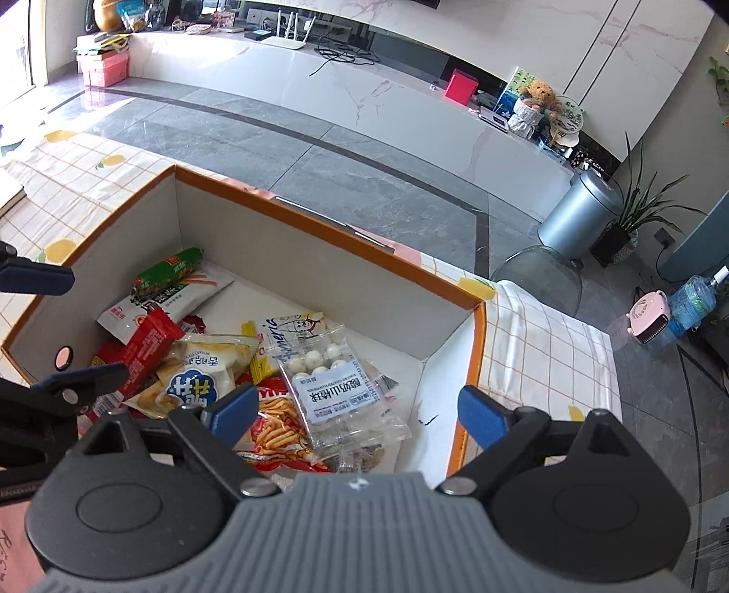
The estimated depth of the point at (378, 297) from the camera is 286 mm.
The range from the camera to the point at (470, 23) is 1054 mm.
Measured from the camera, the closer of the point at (207, 139) and the point at (378, 144) is the point at (207, 139).
